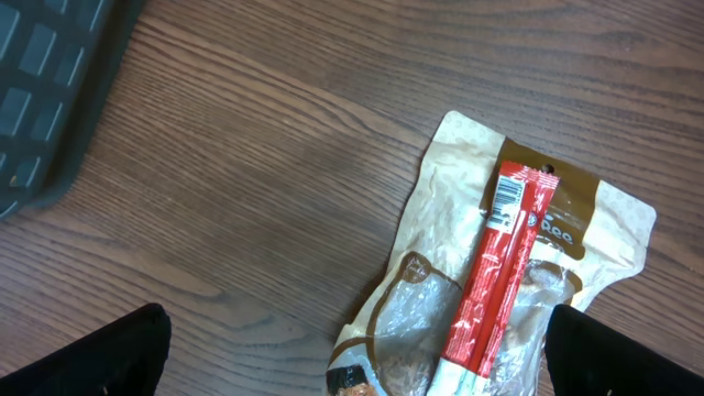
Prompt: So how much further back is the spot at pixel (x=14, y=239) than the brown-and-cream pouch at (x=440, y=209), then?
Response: 1.5 in

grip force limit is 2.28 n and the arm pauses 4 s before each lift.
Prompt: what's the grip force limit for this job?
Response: the grip force limit is 2.28 n.

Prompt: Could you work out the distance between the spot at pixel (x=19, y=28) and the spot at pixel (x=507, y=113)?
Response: 11.4 in

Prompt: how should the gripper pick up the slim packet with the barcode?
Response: grip it gently across its narrow width so the wrapper doesn't tear or slip.

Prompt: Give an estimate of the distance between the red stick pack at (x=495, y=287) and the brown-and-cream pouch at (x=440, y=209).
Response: 2.3 in

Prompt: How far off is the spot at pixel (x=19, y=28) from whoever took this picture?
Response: 7.1 in

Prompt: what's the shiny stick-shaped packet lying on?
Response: it's lying on top of a cream and brown plastic pouch.

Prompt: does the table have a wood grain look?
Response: yes, the surface shows clear wood grain lines.

